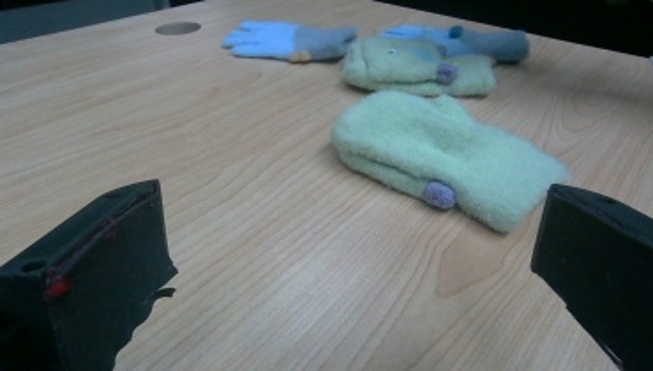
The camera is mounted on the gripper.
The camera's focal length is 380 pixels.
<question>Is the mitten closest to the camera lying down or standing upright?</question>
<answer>Lying down</answer>
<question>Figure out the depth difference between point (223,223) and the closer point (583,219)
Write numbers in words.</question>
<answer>ten centimetres</answer>
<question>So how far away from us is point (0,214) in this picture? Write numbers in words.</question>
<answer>eighteen centimetres</answer>
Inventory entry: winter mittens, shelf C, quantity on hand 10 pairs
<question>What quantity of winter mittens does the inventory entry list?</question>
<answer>10 pairs</answer>
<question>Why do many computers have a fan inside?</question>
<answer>A fan moves air over the hot parts to keep them from overheating.</answer>
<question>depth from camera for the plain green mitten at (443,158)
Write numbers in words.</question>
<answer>twenty centimetres</answer>
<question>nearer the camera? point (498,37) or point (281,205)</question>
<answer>point (281,205)</answer>
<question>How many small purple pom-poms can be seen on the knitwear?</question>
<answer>There are two purple pom-poms.</answer>
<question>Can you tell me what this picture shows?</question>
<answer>Fuzzy pale green mittens and blue gloves lie on a light wood-grain table, with dark gripper fingers at either side of the view.</answer>
